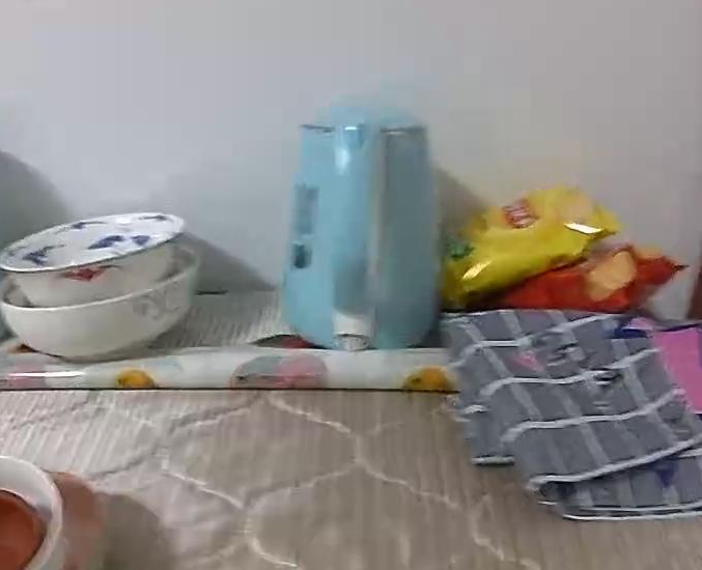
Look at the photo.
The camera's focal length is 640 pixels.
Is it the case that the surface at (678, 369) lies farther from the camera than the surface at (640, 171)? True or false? false
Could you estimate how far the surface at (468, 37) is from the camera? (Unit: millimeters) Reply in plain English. Measured from the camera, the surface at (468, 37) is 614 millimeters away.
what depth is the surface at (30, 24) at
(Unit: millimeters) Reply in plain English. The distance from the camera to the surface at (30, 24) is 575 millimeters.
